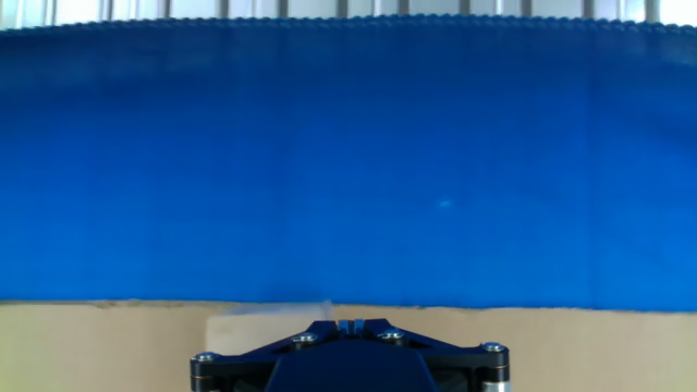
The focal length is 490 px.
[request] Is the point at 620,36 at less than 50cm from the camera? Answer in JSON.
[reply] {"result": true}
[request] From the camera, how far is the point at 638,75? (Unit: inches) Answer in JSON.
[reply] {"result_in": 12.1}
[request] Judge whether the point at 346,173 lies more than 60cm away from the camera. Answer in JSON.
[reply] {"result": false}
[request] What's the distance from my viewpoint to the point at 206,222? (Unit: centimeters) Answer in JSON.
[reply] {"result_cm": 31.4}
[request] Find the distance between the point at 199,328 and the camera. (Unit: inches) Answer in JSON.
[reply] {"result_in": 12.1}
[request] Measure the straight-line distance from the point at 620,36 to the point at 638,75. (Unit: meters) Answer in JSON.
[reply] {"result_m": 0.027}
